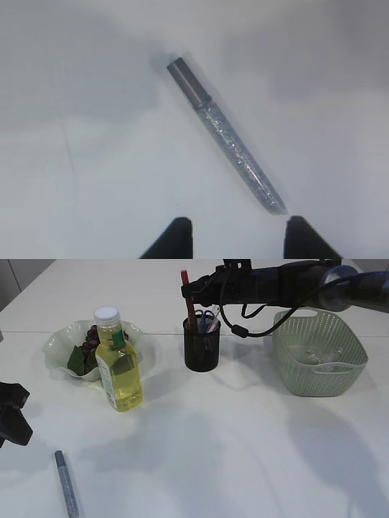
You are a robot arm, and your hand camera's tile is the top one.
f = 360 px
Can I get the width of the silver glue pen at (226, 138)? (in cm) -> 1.5cm
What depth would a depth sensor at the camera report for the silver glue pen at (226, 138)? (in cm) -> 23.6cm
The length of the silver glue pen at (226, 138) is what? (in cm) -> 12.7cm
